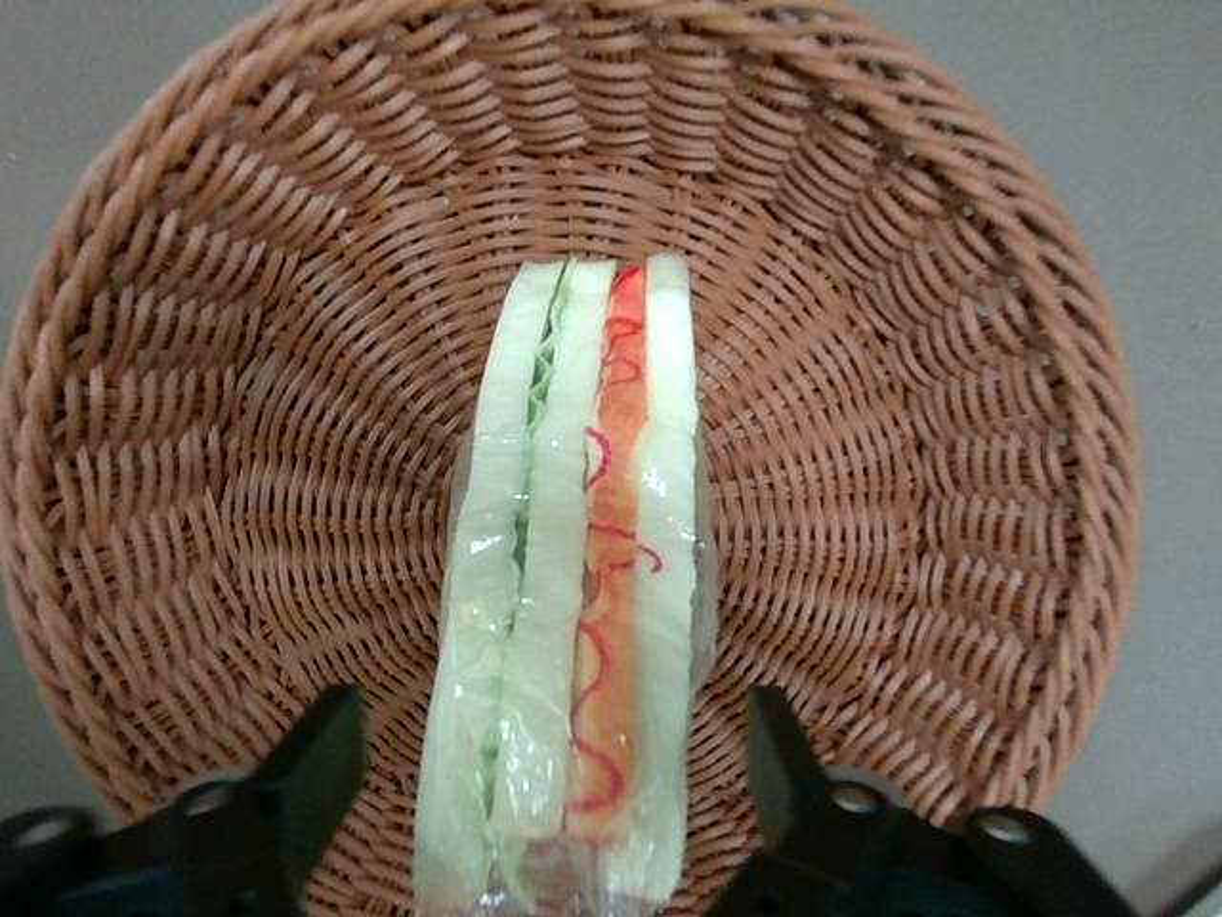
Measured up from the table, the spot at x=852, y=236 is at 2 centimetres.
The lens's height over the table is 24 centimetres.
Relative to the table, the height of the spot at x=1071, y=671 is 6 centimetres.
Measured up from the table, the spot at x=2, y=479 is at 6 centimetres.
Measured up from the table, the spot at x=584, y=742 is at 12 centimetres.
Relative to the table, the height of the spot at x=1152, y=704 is 0 centimetres.
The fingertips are 9 centimetres off the table.
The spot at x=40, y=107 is 0 centimetres above the table.
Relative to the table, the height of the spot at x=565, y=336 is 7 centimetres.
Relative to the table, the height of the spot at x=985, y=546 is 3 centimetres.
